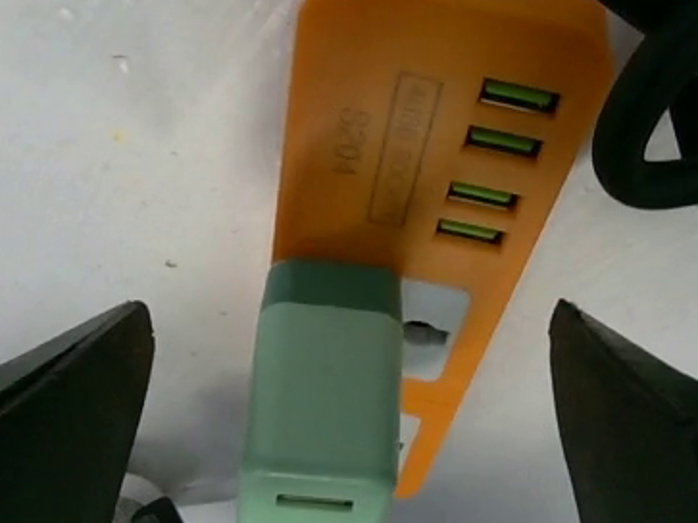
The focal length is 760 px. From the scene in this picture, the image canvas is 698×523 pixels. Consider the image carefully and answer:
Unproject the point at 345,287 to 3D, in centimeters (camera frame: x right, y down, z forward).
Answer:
(-0.1, 0.5, 14.3)

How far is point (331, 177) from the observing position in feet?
0.427

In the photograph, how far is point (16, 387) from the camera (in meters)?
0.102

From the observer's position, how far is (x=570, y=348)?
0.442 feet

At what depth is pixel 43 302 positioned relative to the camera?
0.227 meters

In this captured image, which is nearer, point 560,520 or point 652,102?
point 652,102

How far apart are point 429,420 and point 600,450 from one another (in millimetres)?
72

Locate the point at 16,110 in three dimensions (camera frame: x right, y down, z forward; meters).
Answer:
(-0.075, -0.034, 0.171)

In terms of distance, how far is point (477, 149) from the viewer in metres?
0.121

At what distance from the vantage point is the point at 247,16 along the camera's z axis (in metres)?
0.144

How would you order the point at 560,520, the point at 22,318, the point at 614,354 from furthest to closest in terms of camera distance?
the point at 560,520
the point at 22,318
the point at 614,354

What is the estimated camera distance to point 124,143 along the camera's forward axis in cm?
17.4

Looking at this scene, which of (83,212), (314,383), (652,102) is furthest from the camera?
(83,212)

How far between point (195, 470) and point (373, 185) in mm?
201

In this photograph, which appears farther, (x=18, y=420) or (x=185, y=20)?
(x=185, y=20)

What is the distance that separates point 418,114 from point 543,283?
0.085 m

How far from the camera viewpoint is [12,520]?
0.098m

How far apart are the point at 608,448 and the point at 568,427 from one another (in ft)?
0.079

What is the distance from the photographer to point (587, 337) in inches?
4.92

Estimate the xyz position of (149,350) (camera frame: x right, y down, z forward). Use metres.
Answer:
(-0.041, 0.018, 0.155)

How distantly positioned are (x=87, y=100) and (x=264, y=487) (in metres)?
0.092

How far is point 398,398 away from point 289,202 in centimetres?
4.1

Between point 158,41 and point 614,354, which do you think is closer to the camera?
point 614,354
